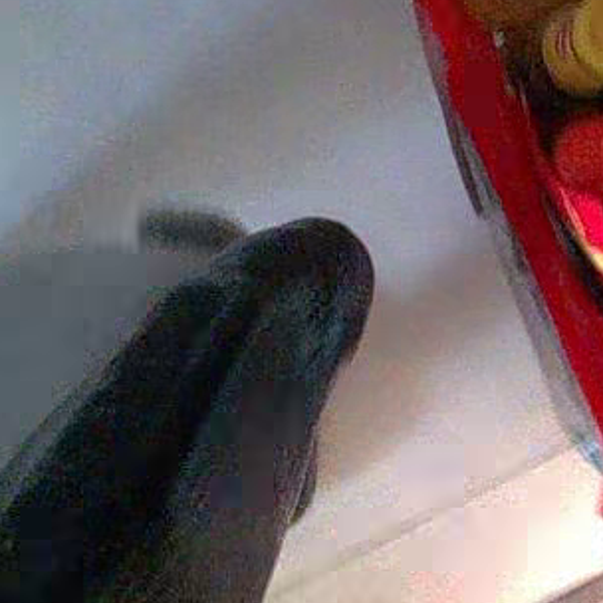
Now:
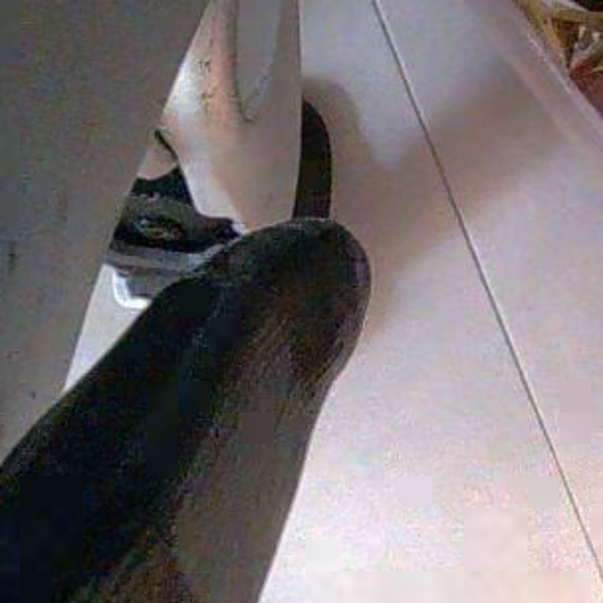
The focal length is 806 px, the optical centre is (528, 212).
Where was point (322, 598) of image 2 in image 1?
hidden
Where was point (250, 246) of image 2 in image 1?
on the gripper
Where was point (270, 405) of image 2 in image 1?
on the gripper
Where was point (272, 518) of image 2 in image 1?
on the gripper
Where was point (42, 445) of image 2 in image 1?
on the gripper
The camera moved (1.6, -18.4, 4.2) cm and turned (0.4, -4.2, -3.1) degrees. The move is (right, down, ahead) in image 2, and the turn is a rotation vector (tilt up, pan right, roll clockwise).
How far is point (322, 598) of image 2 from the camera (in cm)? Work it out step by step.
Match in image 1: hidden, so can't triangulate
Depth ≈ 62.5 cm
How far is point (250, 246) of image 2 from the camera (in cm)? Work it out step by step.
Match in image 1: it moves with the camera, so can't triangulate
Depth ≈ 8.4 cm
